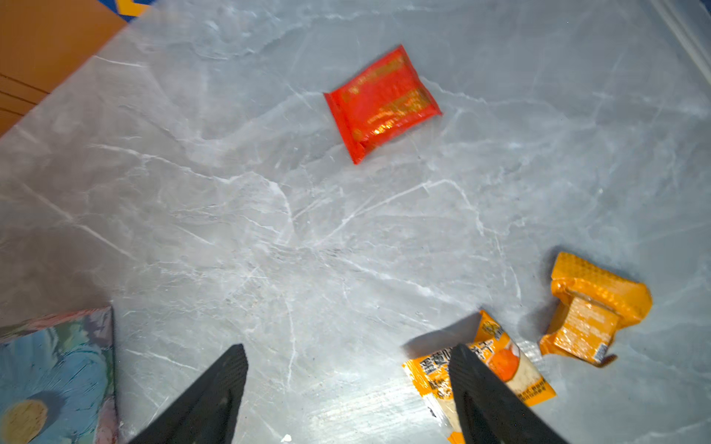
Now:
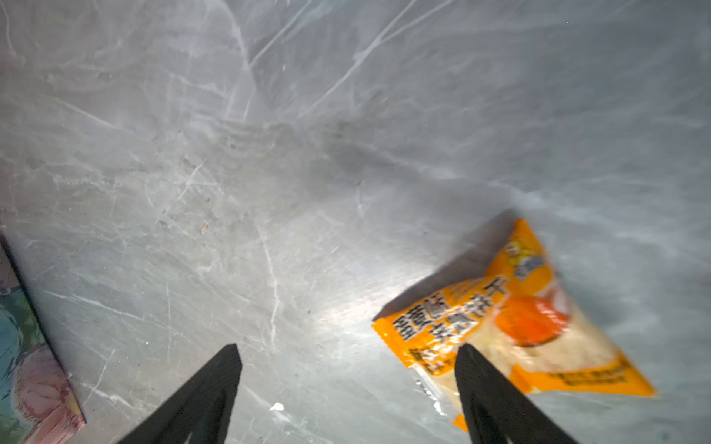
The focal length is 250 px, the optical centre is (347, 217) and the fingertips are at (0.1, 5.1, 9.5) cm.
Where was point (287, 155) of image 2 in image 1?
[307, 264]
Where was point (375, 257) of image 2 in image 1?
[352, 322]
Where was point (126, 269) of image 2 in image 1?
[195, 331]
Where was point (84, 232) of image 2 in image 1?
[171, 306]
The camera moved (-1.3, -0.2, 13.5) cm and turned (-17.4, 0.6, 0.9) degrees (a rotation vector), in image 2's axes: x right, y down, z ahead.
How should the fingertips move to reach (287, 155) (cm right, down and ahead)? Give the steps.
In image 1: (307, 264)
Lens distortion: small, but non-square pixels can throw off triangulation
Depth ≈ 14.7 cm
Right of the camera ≈ -3.5 cm
Down from the camera ≈ -3.4 cm
Offset = (right, down, depth) - fingertips = (-3.5, -3.4, 14.7) - (0.1, 5.1, 9.5) = (-3.6, -8.5, 5.2) cm
Is that point where the fingertips would close? no
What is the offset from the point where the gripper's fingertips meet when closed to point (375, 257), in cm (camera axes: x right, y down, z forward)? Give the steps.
In image 1: (352, 322)
Lens distortion: small
With the camera's turn undone = (352, 322) rotated by (17.4, -0.6, -0.9) degrees = (350, 240)
Shift in x = 350 - 375 = -25 px
Pixels from centre = 350 - 347 = 3 px
Depth = (focal length * move right - pixels from centre * move ahead) / shift = (250 * (-1.3) - 3 * 13.5) / (-25) = (-325 - 40.5) / (-25) = -365.5 / (-25) = 14.6 cm
Right of the camera = (x - centre x) * depth / focal length = (375 - 347) * 14.6 / 250 = 1.6 cm
Down from the camera = (y - centre y) * depth / focal length = (257 - 217) * 14.6 / 250 = 2.3 cm
Offset = (right, down, depth) - fingertips = (1.6, 2.3, 14.6) - (0.1, 5.1, 9.5) = (1.5, -2.8, 5.1) cm
Is that point where the fingertips would close? no
